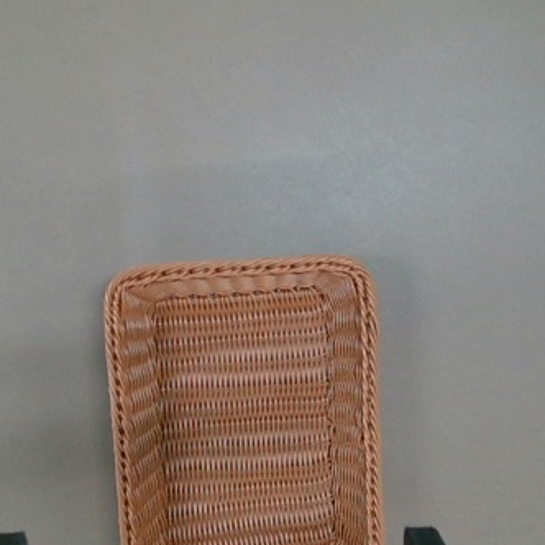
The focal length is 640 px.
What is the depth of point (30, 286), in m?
0.624
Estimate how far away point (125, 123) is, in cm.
61.1
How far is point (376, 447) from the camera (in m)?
0.583
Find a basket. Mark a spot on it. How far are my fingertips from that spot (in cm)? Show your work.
Where the fingertips would meet: at (218, 540), depth ~ 16.4 cm
Basket: at (243, 360), depth ~ 62.9 cm
Ahead = object depth - fingertip depth = 62.9 - 16.4 = 46.5 cm
Right of the fingertips ~ -0.5 cm
Down from the fingertips ~ -1.0 cm
Total distance = sqrt(ahead**2 + right**2 + down**2) = sqrt(46.5**2 + (-0.5)**2 + (-1.0)**2) = 46.5 cm
